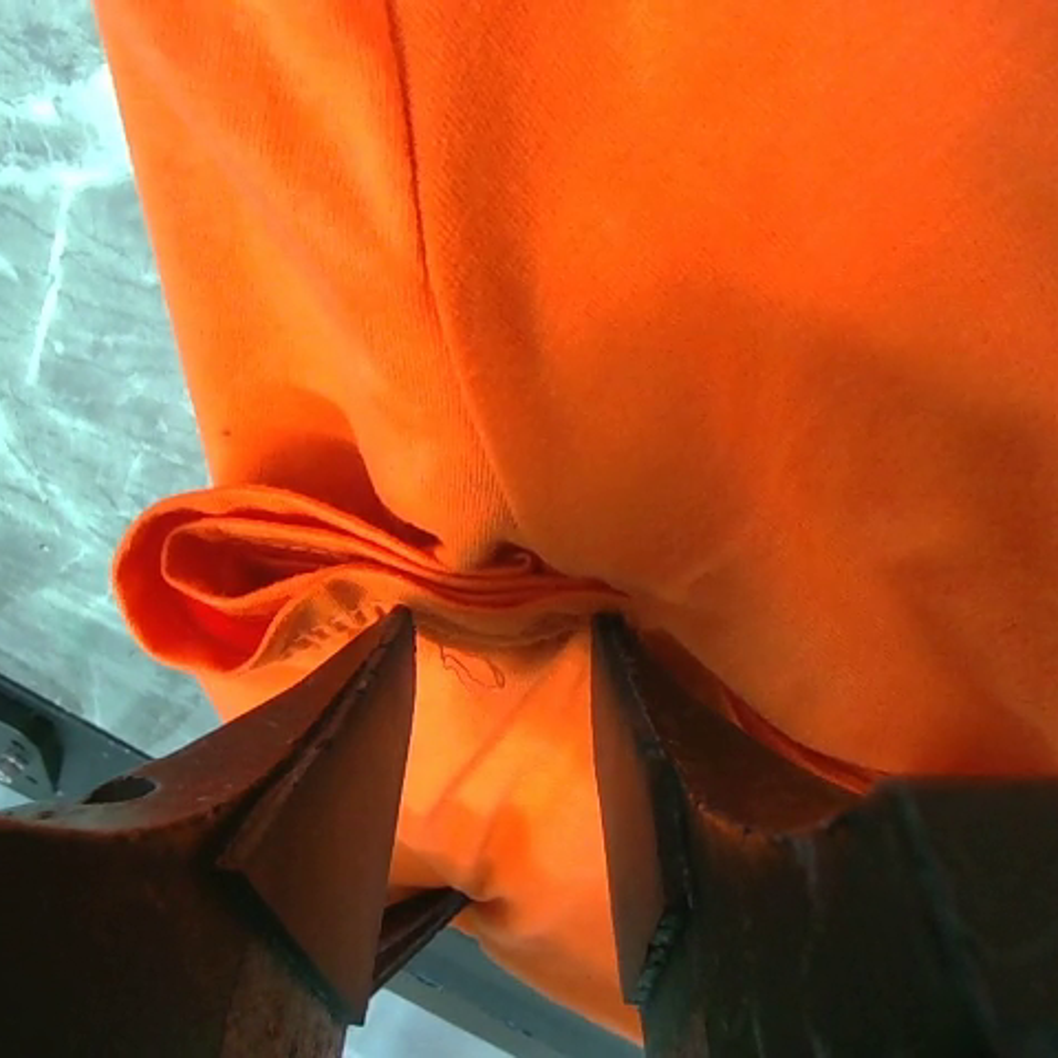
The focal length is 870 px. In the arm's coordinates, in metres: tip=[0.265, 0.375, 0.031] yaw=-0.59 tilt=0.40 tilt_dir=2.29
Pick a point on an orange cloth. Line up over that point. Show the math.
Orange cloth: pixel (794, 320)
Where the gripper would land: (499, 632)
Error right in the picture ≈ 0.036 m
Error up in the picture ≈ 0.066 m
Picture right, in the arm's axes = (cos(yaw), sin(yaw)) = (cos(-0.59), sin(-0.59)) = (0.831, -0.556)
Picture up, in the arm's axes = (-sin(yaw), cos(yaw)) = (0.556, 0.831)
Move = error right * picture right + error up * picture up = 0.036 * (0.831, -0.556) + 0.066 * (0.556, 0.831) = (0.067, 0.035) m
Goal = tip + move = (0.265, 0.375) + (0.067, 0.035) = (0.332, 0.410) m
Distance to move = sqrt(0.067^2 + 0.035^2) = 0.076 m
Already lined up (within 0.02 m)? 0.076 >= 0.02, so no
